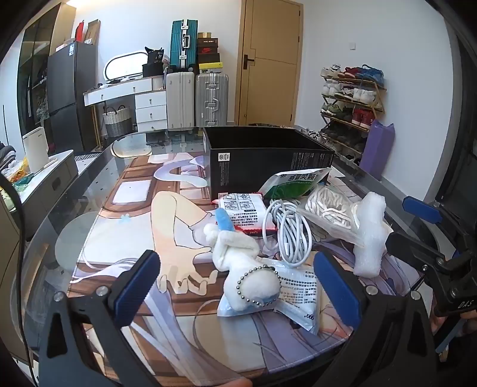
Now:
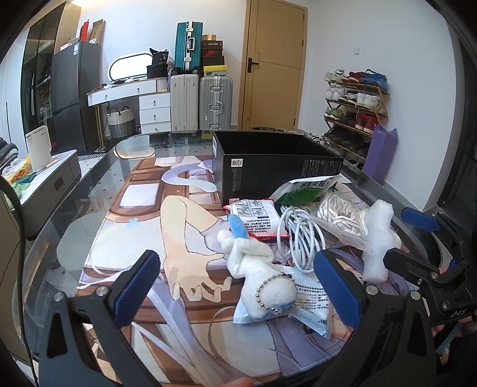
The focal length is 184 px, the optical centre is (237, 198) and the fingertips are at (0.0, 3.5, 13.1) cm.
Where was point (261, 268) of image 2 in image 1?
[245, 261]
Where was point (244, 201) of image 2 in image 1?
[232, 195]
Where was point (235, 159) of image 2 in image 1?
[222, 153]
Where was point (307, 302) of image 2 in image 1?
[294, 296]
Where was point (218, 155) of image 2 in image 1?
[207, 150]
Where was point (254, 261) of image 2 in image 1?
[239, 254]
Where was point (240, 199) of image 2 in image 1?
[229, 194]
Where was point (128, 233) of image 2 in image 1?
[120, 228]
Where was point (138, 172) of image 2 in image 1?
[131, 170]
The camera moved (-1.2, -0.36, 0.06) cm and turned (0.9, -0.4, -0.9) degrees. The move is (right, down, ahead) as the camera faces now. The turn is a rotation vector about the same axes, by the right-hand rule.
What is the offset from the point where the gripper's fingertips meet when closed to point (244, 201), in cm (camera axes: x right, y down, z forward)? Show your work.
In image 1: (232, 195)
Lens distortion: small
Without the rotation = (232, 195) rotated by (-0.9, 0.4, 0.9) degrees = (233, 198)
Disparity in x = 233 - 244 = -11 px
Pixels from centre = 233 - 237 = -4 px
Depth = (focal length × move right - pixels from centre × move ahead) / disparity = (184 × (-1.2) - (-4) × 0.06) / (-11) = (-220.8 - (-0.24)) / (-11) = -220.56 / (-11) = 20.1 cm
Right of the camera = (x - centre x) × depth / focal length = (244 - 237) × 20.1 / 184 = 0.8 cm
Down from the camera = (y - centre y) × depth / focal length = (201 - 198) × 20.1 / 184 = 0.3 cm
From the fingertips = (right, down, depth) - fingertips = (0.8, 0.3, 20.1) - (0.0, 3.5, 13.1) = (0.8, -3.2, 7.0) cm
Would closing now pinch that exact spot? no
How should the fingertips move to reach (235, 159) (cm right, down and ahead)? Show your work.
In image 1: (222, 153)
Lens distortion: small
Without the rotation = (222, 153) rotated by (-0.9, 0.4, 0.9) degrees = (224, 156)
Disparity in x = 224 - 235 = -11 px
Pixels from centre = 224 - 237 = -13 px
Depth = (focal length × move right - pixels from centre × move ahead) / disparity = (184 × (-1.2) - (-13) × 0.06) / (-11) = (-220.8 - (-0.78)) / (-11) = -220.02 / (-11) = 20.0 cm
Right of the camera = (x - centre x) × depth / focal length = (235 - 237) × 20.0 / 184 = -0.2 cm
Down from the camera = (y - centre y) × depth / focal length = (159 - 198) × 20.0 / 184 = -4.2 cm
From the fingertips = (right, down, depth) - fingertips = (-0.2, -4.2, 20.0) - (0.0, 3.5, 13.1) = (-0.2, -7.7, 6.9) cm
Would closing now pinch that exact spot? no
